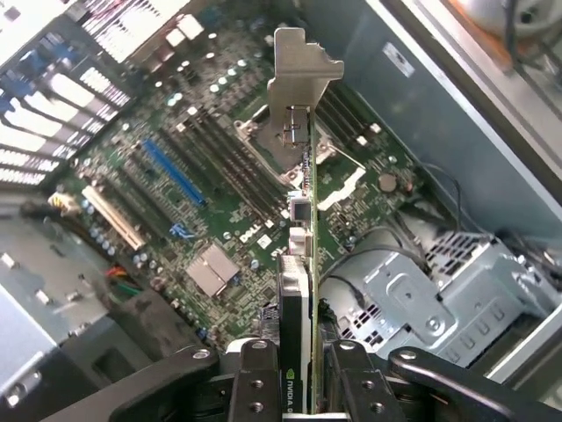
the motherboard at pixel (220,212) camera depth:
383 mm
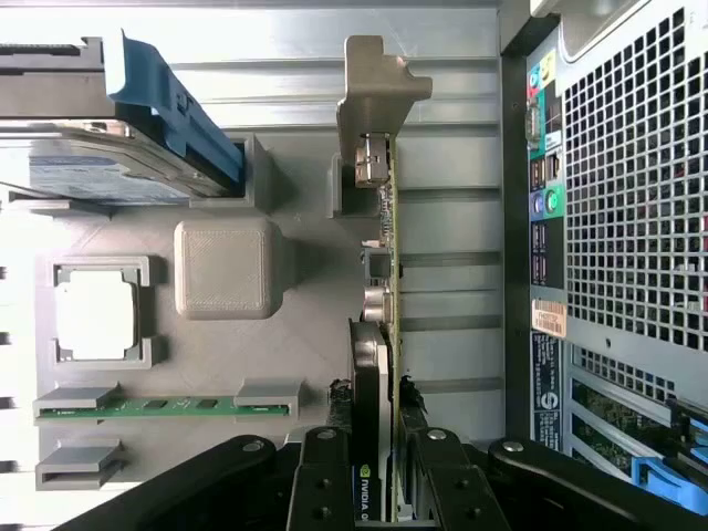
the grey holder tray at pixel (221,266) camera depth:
121 mm
